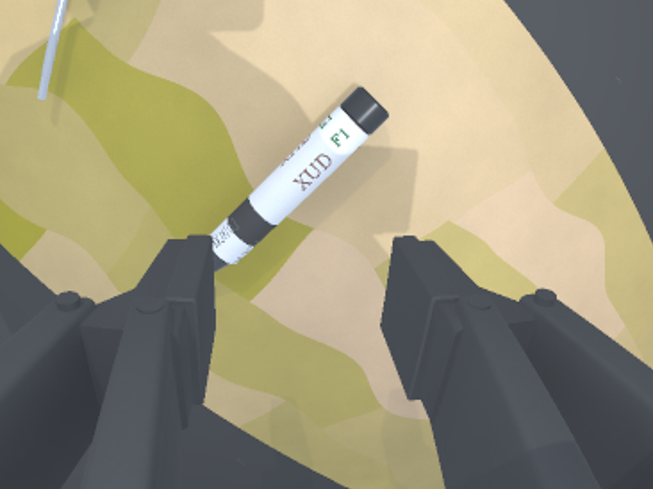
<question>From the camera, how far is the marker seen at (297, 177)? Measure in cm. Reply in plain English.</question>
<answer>Roughly 15.8cm from the viewpoint.</answer>
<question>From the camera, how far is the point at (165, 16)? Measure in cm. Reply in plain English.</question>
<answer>Roughly 14.2cm from the viewpoint.</answer>
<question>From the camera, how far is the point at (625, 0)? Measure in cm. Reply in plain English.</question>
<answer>Roughly 15.0cm from the viewpoint.</answer>
